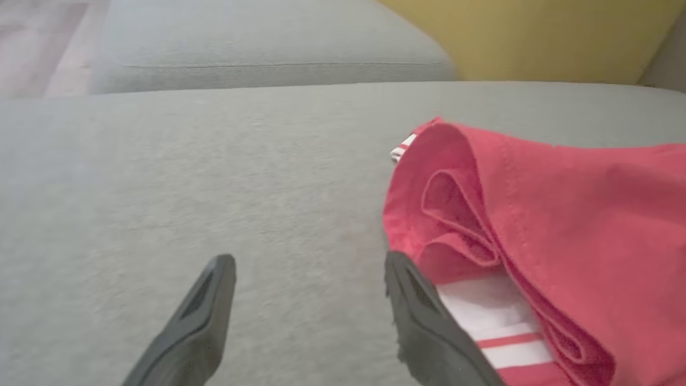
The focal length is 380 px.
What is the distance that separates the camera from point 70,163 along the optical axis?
8.42 inches

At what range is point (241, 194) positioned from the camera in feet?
0.683

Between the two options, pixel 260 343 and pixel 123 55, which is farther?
pixel 123 55

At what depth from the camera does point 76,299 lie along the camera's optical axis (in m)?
0.142

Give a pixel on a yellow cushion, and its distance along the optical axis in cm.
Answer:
(509,5), 60.4 cm

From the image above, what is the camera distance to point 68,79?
3.756 feet

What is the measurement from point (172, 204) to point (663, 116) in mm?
485

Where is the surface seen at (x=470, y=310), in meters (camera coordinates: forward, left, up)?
(0.163, -0.054, -0.050)

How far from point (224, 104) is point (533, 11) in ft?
1.622

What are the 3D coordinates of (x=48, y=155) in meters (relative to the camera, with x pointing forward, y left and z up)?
(0.219, 0.181, 0.024)

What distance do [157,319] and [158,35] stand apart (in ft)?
1.568

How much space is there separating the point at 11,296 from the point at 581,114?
44.3 centimetres

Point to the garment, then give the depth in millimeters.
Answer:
[625, 246], 163 millimeters

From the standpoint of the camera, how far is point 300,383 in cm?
13.2

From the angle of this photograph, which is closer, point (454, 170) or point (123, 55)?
point (454, 170)

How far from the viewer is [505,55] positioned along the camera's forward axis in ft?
2.066

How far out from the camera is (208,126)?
271 millimetres

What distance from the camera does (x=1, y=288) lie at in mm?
141

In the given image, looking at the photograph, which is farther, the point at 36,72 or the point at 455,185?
the point at 36,72
